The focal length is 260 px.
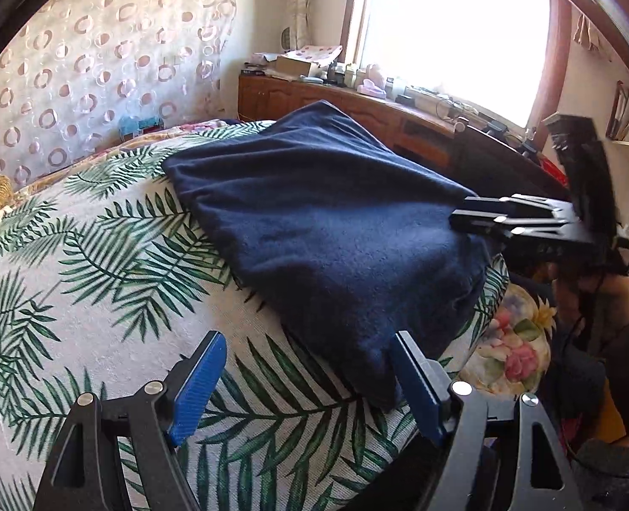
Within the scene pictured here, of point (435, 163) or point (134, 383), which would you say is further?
point (435, 163)

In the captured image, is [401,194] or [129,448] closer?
[129,448]

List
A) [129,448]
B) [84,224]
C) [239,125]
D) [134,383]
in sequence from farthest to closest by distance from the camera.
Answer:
1. [239,125]
2. [84,224]
3. [134,383]
4. [129,448]

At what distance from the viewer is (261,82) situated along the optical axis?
161.3 centimetres

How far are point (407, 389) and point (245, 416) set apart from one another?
0.074 meters

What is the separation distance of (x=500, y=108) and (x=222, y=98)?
77.94 inches

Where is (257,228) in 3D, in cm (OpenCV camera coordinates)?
(-3.9, -1.9, 17.6)

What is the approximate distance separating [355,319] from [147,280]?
133 millimetres

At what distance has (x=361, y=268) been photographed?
14.4cm

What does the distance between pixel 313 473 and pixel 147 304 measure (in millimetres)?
132

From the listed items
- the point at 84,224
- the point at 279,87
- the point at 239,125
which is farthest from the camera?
the point at 279,87

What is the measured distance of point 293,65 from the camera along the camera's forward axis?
143.3 cm

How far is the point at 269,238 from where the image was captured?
0.167 meters

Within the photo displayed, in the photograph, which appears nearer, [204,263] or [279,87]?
[204,263]

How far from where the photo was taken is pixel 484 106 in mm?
1107

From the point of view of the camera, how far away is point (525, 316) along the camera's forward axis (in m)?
0.441

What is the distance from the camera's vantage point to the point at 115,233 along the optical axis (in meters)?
0.175

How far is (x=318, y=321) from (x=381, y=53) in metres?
1.925

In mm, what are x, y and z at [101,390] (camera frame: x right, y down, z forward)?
(-112, 69, 89)

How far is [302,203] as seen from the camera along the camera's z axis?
0.197 metres

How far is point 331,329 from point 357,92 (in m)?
1.560

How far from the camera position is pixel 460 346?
154 millimetres

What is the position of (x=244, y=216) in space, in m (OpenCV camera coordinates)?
(-0.051, -0.029, 0.187)
